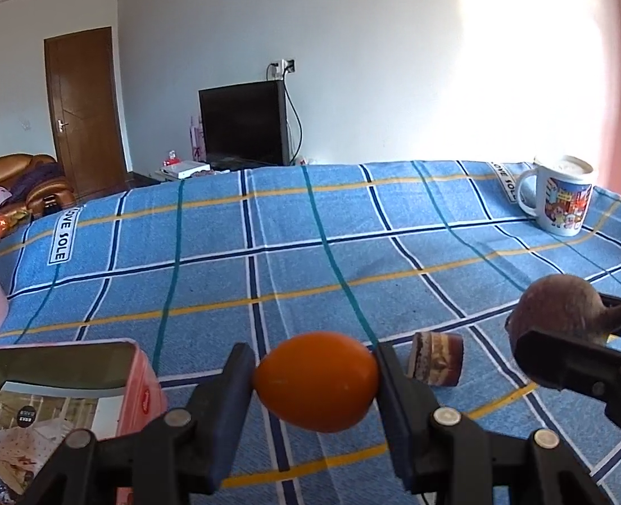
Nearer to camera: pixel (x=23, y=316), or pixel (x=122, y=21)?
Answer:
Pixel (x=23, y=316).
Let me know the depth of pixel (x=320, y=48). Report lengths in centimeters.
Answer:
141 centimetres.
how far away is pixel (x=122, y=21) from pixel (x=593, y=167)
Report lengths in centimeters.
Answer:
450 centimetres.
what's the real distance pixel (x=23, y=316) to pixel (x=320, y=48)
Report lengths in centimeters.
Answer:
157 centimetres.
How far back from the lens is pixel (x=303, y=161) (centimeters)?
Answer:
164 centimetres.
